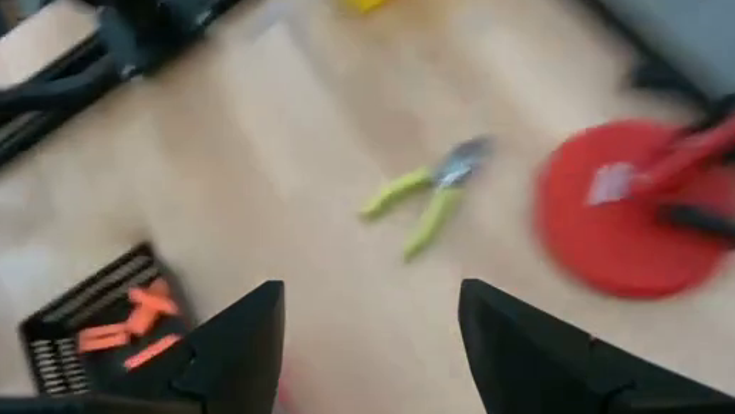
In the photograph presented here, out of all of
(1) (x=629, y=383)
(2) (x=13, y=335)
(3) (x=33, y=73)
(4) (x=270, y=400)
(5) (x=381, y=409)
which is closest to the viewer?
(1) (x=629, y=383)

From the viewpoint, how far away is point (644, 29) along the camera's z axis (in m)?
0.444

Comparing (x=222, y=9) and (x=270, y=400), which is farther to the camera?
(x=222, y=9)

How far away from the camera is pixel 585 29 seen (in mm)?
467

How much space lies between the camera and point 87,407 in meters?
0.033

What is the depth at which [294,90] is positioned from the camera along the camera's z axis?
501 millimetres

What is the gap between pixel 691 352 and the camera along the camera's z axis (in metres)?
0.369

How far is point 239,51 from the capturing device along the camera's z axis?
53.0cm

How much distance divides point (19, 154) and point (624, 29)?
68.2 cm

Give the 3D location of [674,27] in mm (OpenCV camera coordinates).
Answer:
(275, -161, 439)

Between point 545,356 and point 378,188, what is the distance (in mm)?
382

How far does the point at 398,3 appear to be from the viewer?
1.683 feet

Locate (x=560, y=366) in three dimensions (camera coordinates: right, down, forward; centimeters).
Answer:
(2.8, 2.3, 6.8)

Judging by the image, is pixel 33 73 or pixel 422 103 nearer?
pixel 422 103

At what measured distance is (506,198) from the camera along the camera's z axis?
428 mm

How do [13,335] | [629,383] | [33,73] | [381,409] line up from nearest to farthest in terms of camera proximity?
[629,383]
[381,409]
[13,335]
[33,73]

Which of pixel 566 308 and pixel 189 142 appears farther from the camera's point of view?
pixel 189 142

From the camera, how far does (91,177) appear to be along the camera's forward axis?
0.512 metres

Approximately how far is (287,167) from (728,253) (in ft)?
1.271

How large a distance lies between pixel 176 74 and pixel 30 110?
171 mm

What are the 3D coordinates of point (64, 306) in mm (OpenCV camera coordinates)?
(-290, 95, 416)

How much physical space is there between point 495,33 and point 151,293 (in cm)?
43.0

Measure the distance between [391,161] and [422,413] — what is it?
0.230 metres
